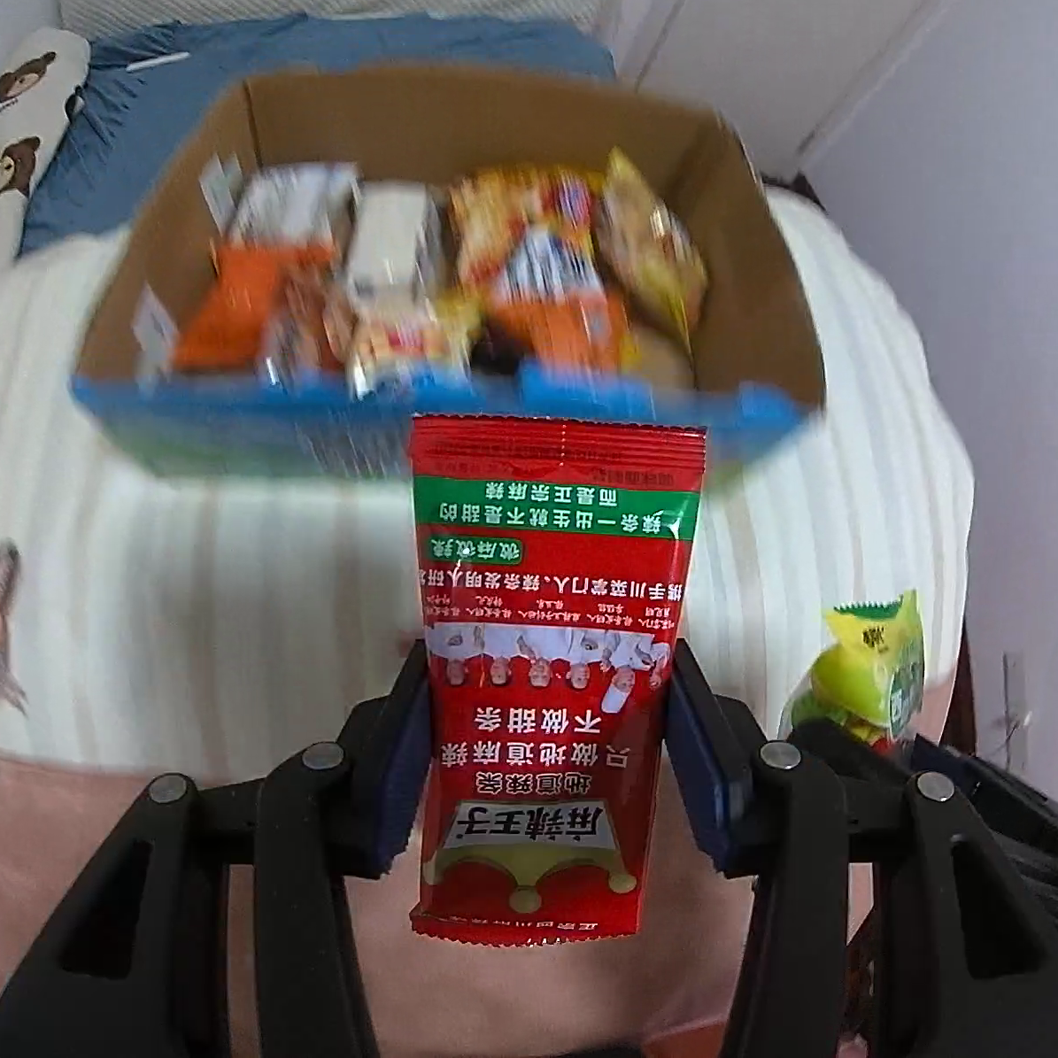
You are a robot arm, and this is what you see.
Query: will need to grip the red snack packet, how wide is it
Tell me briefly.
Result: The red snack packet is roughly 4.7 cm across.
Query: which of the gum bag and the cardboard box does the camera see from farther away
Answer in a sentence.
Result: Looking at the gum bag and the cardboard box, the one further back is the cardboard box.
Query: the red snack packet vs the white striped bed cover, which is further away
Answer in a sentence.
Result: Of the red snack packet and the white striped bed cover, the one sitting further away is the white striped bed cover.
